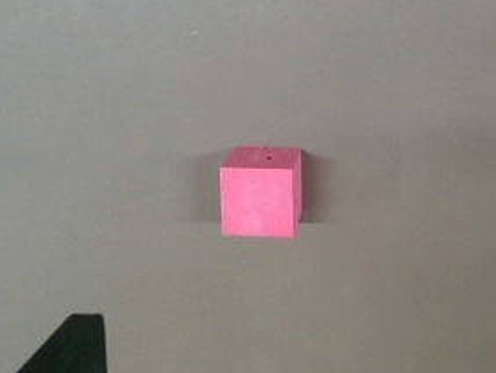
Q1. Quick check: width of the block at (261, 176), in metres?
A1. 0.066

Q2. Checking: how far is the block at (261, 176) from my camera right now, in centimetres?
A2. 55.1

